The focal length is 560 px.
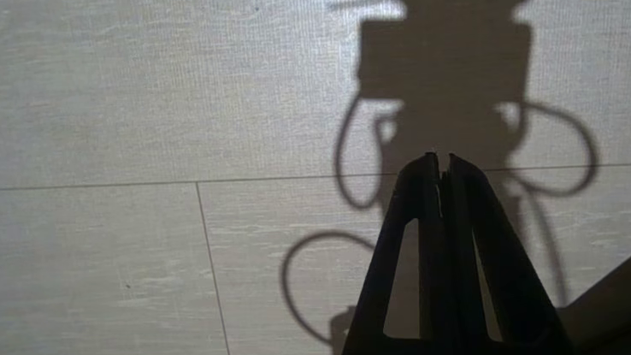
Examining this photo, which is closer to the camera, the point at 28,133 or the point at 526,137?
the point at 526,137

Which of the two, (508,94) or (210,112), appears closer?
(508,94)

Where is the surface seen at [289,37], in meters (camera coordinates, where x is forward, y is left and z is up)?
(0.428, 0.018, 0.105)

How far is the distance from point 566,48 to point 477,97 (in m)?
0.07

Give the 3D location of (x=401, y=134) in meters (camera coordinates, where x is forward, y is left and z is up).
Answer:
(0.439, -0.069, 0.034)

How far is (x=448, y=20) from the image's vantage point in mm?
406

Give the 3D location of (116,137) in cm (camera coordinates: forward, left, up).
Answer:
(47.5, 15.8, 3.2)

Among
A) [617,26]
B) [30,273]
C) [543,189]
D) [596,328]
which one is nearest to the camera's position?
[617,26]

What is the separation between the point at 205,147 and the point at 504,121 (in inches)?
9.43

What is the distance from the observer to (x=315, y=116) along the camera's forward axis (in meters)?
0.44

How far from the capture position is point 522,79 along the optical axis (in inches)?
16.18

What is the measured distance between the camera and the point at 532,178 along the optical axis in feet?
1.43

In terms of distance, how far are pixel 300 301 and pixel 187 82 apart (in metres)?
0.21

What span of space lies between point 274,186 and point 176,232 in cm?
9.8

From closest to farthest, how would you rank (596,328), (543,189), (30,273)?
1. (543,189)
2. (596,328)
3. (30,273)

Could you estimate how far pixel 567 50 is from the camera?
39.9cm

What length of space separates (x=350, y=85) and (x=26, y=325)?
38.4cm

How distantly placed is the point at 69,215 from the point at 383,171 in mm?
273

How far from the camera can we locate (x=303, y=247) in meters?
0.48

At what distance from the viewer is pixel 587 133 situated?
416 mm

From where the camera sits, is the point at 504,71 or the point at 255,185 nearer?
the point at 504,71

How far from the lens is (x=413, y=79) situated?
42.4cm

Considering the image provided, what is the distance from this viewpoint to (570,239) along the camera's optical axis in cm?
44.6
